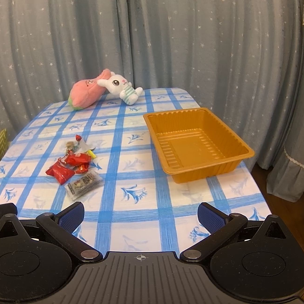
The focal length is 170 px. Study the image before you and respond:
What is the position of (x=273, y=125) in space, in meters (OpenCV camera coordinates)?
(0.978, -0.226, 1.159)

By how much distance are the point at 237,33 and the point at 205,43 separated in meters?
0.267

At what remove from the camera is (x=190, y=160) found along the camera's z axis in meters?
0.441

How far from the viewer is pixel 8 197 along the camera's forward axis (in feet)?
1.131

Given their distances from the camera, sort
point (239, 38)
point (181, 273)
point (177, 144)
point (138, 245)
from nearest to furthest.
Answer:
1. point (181, 273)
2. point (138, 245)
3. point (177, 144)
4. point (239, 38)

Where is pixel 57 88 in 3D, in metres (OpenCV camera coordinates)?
(-0.555, -0.392, 0.891)

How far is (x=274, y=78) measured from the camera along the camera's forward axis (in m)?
0.871

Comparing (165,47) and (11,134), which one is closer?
(165,47)

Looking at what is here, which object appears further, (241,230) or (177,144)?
(177,144)

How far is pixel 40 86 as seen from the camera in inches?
34.42

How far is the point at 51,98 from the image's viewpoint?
92.8cm

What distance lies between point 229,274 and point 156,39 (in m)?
0.994

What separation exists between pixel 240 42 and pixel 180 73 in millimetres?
462

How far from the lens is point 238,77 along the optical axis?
0.990 m

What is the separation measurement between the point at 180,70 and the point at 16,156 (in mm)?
928

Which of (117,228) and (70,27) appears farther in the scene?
(70,27)

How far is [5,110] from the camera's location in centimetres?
93.1

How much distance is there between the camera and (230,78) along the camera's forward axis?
1006 millimetres

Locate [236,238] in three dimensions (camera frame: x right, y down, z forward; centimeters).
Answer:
(4.1, 4.0, 7.0)

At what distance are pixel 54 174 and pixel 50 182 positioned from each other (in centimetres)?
2.3

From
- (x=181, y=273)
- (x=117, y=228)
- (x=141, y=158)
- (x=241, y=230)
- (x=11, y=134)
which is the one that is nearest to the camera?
(x=181, y=273)

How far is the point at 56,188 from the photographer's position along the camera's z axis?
0.377 meters

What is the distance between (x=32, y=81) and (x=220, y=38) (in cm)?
115.2
